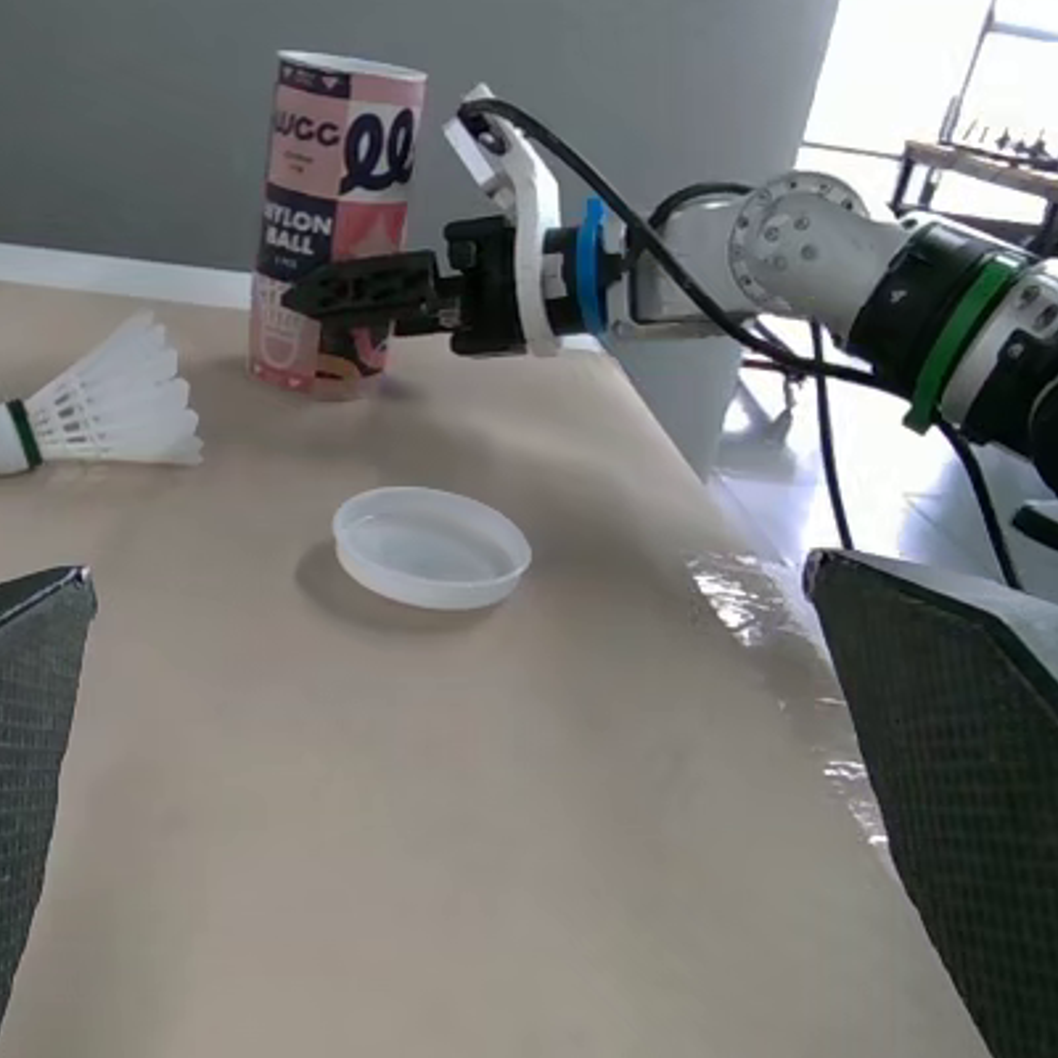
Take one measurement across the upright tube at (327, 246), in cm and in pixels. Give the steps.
Physical size: about 14.6 cm
Edge pixels: (308, 389), (354, 59)
Apparent size = sqrt((354 - 308)^2 + (389 - 59)^2) = 333 px
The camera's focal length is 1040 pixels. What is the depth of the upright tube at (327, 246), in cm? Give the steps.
Depth = focal length * physical size / apparent size = 1040 * 14.6 / 333 = 45.6 cm
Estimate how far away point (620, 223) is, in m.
0.447
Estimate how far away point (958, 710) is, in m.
0.077
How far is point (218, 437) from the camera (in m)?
0.430
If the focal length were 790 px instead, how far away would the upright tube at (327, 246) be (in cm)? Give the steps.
Depth = focal length * physical size / apparent size = 790 * 14.6 / 333 = 34.6 cm
